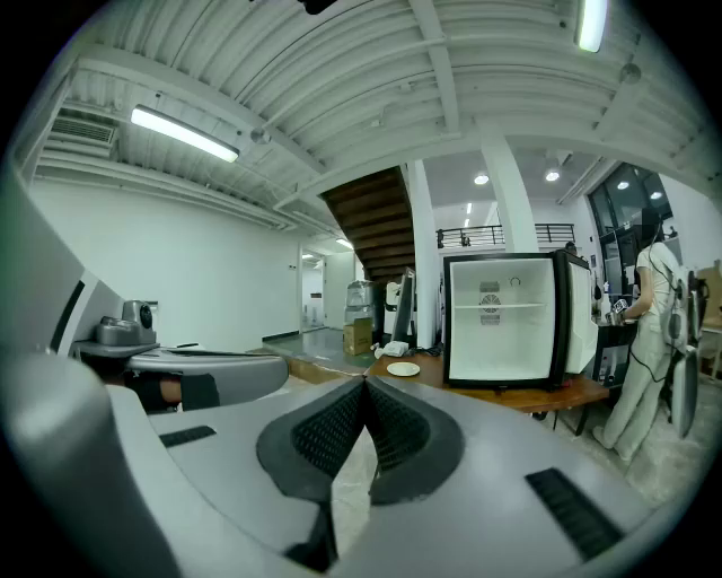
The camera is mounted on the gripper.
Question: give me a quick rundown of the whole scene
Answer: Fisheye view of a white indoor space with a corrugated ceiling and tube lights, with grey gripper jaws in the foreground. A wooden table ahead holds a small open fridge and a plate, with a staircase and a water dispenser bottle behind. A person in light clothing stands at the right near some equipment.

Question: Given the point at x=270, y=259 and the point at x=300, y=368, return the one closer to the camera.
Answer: Going with the point at x=300, y=368.

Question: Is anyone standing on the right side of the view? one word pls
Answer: Yes

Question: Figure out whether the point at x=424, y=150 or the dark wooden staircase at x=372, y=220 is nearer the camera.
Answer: The point at x=424, y=150, by the look of it.

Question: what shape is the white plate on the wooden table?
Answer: Round and flat

